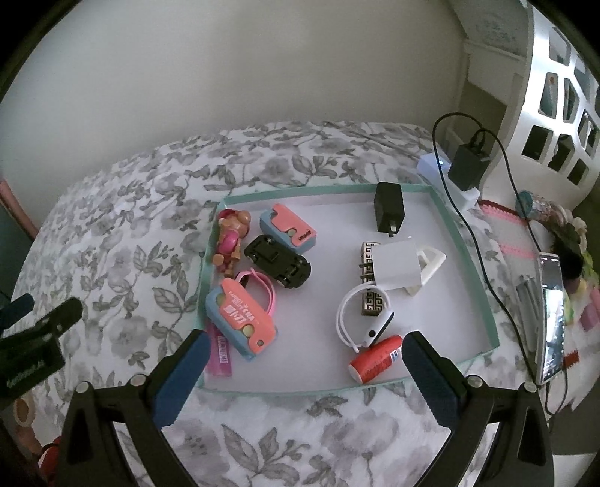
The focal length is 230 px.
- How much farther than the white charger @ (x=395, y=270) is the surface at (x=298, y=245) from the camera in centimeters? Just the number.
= 5
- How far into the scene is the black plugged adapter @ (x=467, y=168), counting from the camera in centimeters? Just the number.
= 24
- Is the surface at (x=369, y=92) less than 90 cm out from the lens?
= yes
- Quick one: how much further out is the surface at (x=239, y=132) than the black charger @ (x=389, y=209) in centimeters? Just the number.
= 21
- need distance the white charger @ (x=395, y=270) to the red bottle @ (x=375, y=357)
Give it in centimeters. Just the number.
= 8
